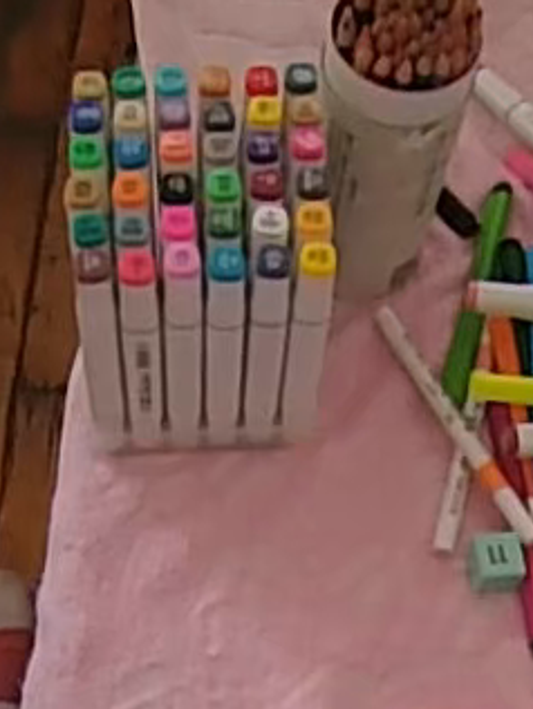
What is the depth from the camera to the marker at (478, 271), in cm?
66.0
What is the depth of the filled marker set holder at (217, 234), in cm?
57.8
